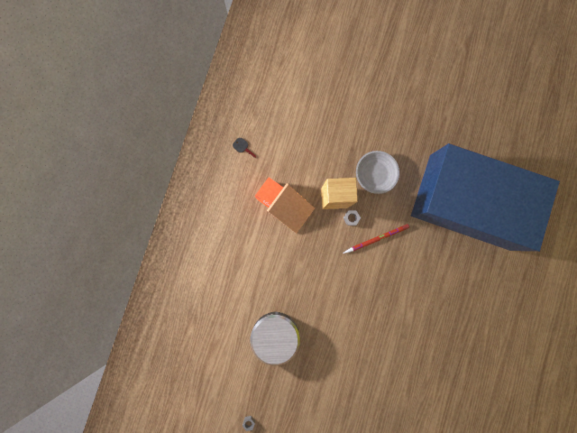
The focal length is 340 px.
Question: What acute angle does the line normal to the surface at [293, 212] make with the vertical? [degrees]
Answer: 38

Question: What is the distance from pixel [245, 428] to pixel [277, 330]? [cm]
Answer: 18

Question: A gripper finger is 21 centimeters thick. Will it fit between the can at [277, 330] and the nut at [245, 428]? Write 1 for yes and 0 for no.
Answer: 0

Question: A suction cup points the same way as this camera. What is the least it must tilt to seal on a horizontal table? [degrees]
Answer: 5

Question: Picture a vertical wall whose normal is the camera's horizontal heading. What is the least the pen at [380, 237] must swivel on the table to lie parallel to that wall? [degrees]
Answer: 22

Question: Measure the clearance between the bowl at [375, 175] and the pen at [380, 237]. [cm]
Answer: 7

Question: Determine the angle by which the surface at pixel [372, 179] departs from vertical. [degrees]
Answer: 89

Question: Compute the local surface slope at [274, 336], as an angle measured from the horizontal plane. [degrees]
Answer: 0

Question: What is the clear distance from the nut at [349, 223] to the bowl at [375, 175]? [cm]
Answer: 4

